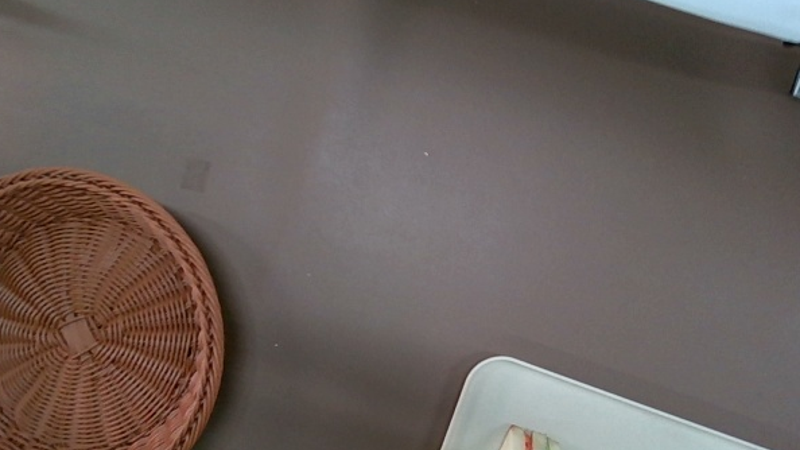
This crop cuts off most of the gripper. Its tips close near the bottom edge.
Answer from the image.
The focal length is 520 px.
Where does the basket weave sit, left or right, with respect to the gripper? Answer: left
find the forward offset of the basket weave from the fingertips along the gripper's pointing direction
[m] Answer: roughly 0.316 m
